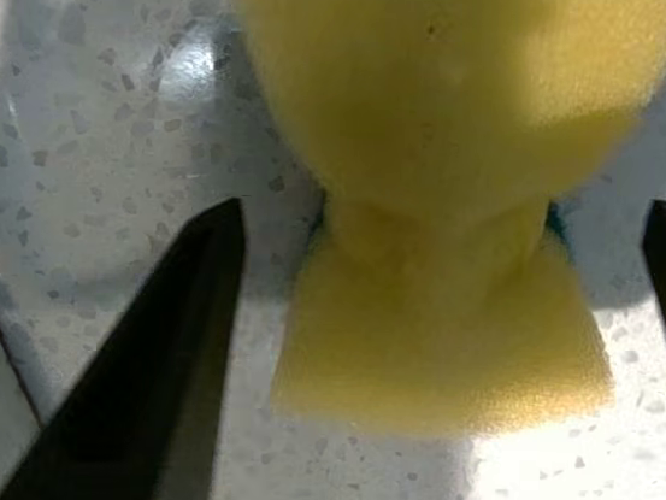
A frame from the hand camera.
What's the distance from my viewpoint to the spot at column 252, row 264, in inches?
Roughly 5.6 inches.

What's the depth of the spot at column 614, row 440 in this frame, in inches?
About 6.3 inches from the camera.

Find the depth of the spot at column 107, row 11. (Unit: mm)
The camera is 122 millimetres from the spot at column 107, row 11.

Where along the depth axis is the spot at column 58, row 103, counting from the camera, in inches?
Depth: 5.0 inches.

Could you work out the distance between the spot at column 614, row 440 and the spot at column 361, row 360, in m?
Best guess: 0.067 metres.

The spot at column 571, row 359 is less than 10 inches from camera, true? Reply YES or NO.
YES

